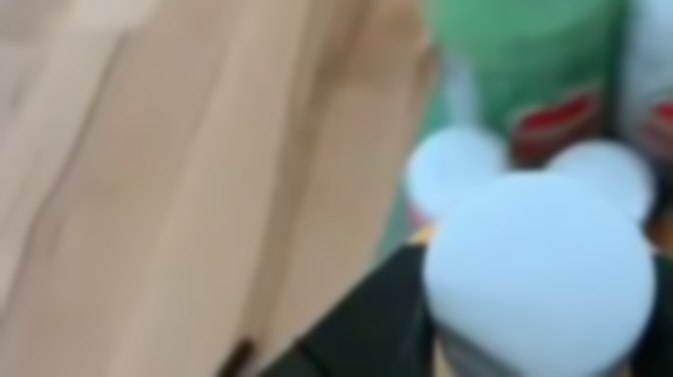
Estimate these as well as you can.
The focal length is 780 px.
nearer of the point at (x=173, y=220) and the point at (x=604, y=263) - the point at (x=604, y=263)
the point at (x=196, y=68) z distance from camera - 36.1 centimeters
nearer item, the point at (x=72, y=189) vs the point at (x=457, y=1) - the point at (x=457, y=1)
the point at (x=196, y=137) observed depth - 34.4 centimeters
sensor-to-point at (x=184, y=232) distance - 32.4 centimeters
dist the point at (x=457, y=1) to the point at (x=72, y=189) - 22.5 centimeters
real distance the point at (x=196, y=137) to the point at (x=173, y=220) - 3.9 centimeters
